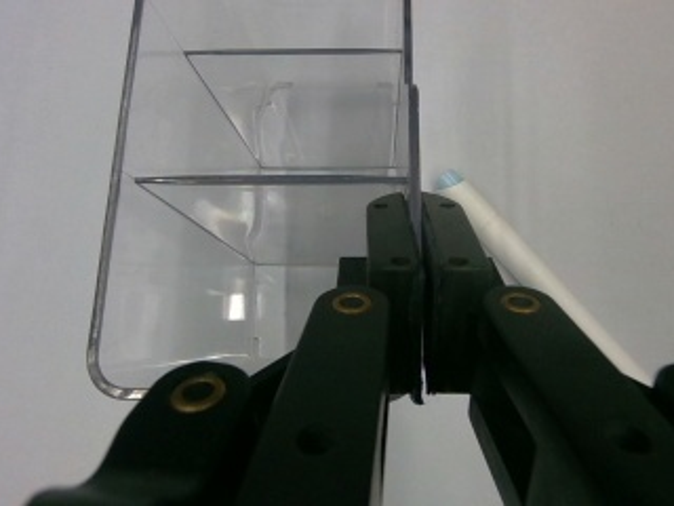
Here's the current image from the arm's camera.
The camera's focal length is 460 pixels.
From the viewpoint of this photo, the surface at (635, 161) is 7.5 in away.
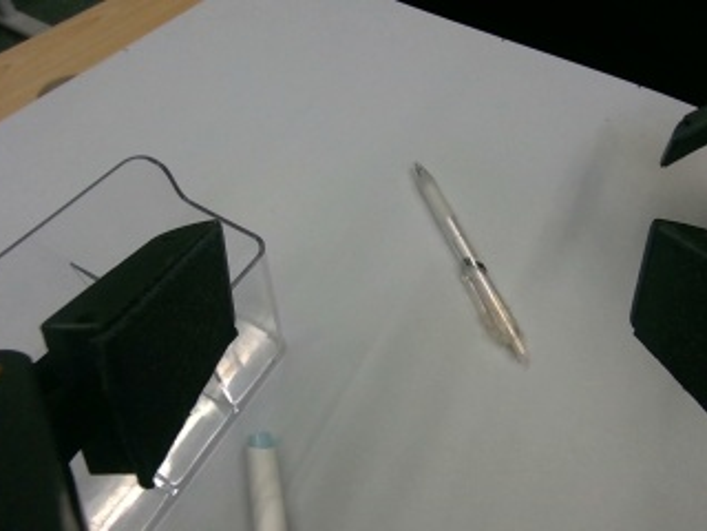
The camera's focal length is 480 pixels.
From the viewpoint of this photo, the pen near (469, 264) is 11.1 in away.
